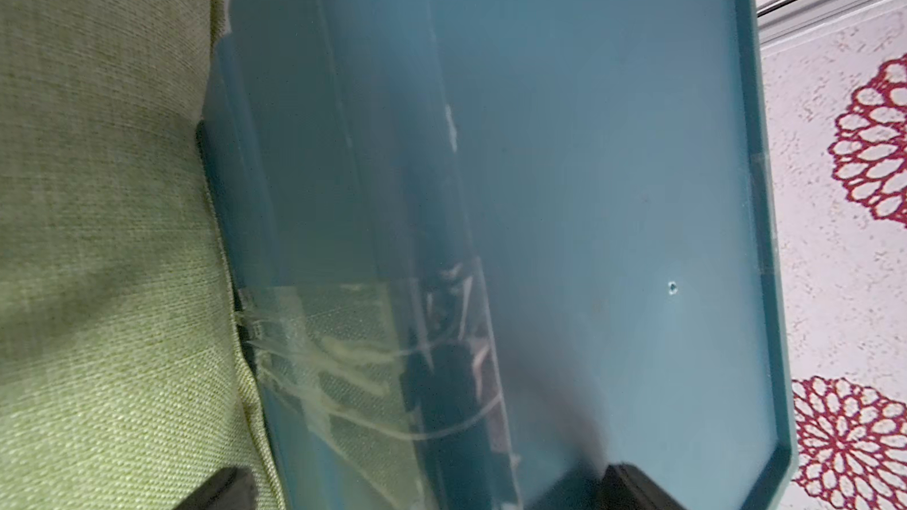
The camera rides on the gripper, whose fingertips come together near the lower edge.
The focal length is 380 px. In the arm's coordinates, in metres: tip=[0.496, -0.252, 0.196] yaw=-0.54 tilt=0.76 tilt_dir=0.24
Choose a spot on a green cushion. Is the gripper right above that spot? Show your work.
Green cushion: at (86, 404)
Spot straight below the gripper: (437, 486)
Error right in the picture: about -0.076 m
Error up in the picture: about 0.013 m
Picture right, in the arm's axes = (cos(yaw), sin(yaw)) = (cos(-0.54), sin(-0.54)) = (0.858, -0.514)
Picture up, in the arm's axes = (-sin(yaw), cos(yaw)) = (0.514, 0.858)
Move = error right * picture right + error up * picture up = -0.076 * (0.858, -0.514) + 0.013 * (0.514, 0.858) = (-0.059, 0.050) m
Target = tip + move = (0.496, -0.252) + (-0.059, 0.050) = (0.437, -0.202) m
Length of the move = sqrt((-0.059)^2 + 0.050^2) = 0.077 m
Lined up (within 0.02 m)? 0.077 >= 0.02, so no
